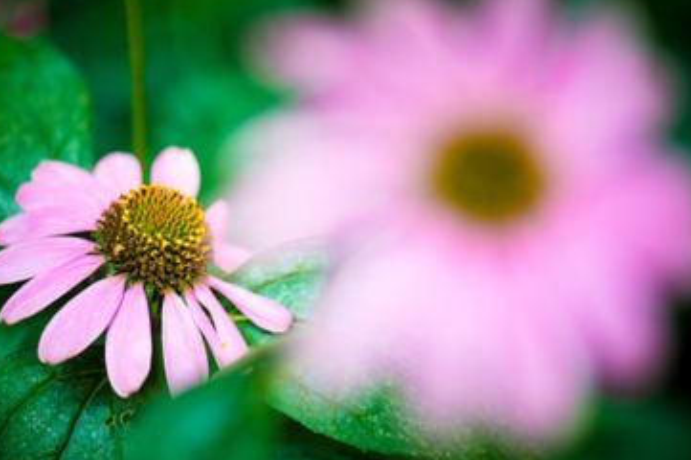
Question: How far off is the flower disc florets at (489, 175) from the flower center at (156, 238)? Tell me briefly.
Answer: They're about 10.7 centimetres apart.

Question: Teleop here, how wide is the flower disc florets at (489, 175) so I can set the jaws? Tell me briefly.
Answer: My estimate is 2.0 centimetres.

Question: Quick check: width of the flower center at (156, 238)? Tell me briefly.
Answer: 2.4 centimetres, roughly.

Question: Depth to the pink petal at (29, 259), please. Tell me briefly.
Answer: Looks like 30.8 centimetres.

